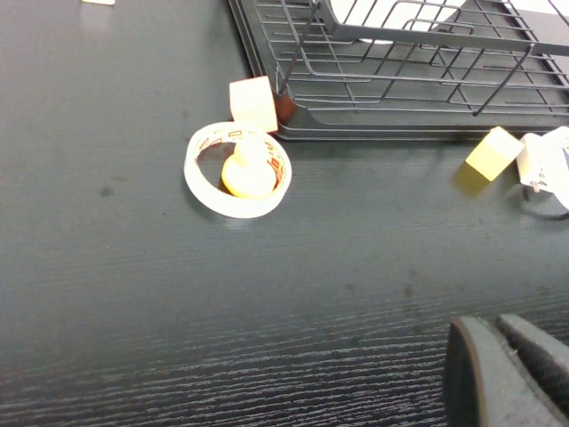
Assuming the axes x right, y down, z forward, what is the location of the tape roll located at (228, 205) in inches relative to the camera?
(-1.7, -0.5, 17.6)
